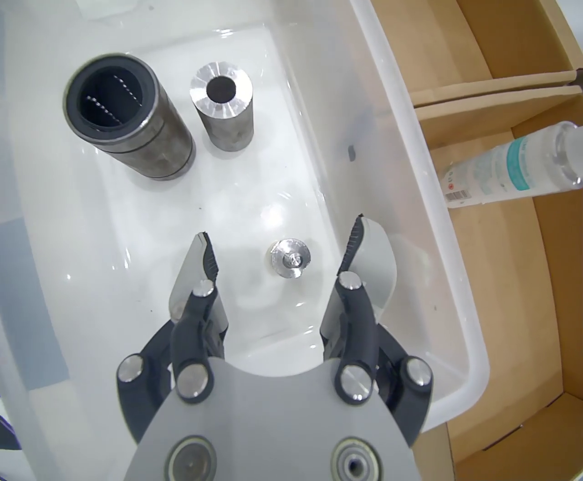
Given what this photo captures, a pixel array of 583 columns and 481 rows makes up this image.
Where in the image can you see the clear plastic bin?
[401, 135]

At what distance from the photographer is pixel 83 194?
16.7 cm

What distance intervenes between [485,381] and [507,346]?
0.599 ft

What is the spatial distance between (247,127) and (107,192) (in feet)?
0.402

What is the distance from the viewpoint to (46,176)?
164mm

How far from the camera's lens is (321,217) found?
186 mm

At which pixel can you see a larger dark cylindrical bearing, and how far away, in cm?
(128, 123), 10.8 cm

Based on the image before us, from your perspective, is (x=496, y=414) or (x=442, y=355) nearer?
(x=442, y=355)

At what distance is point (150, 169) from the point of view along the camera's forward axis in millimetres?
147

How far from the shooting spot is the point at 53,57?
146 mm

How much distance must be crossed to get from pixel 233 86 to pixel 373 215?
11.7 cm

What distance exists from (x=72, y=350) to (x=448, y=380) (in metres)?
0.255

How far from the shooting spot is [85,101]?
110 mm

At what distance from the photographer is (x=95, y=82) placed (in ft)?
0.360

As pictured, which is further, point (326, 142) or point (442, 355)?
point (326, 142)

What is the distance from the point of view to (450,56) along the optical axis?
7.94 inches

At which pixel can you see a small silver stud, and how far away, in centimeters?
(290,263), 13.7 centimeters

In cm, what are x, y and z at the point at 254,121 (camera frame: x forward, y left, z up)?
(18.4, 2.3, 9.5)

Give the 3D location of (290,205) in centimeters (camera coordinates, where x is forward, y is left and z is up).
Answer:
(18.5, -0.6, 2.4)

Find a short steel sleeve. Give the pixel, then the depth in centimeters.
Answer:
(225,111), 13.1 centimeters

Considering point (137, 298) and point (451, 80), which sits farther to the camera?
point (451, 80)
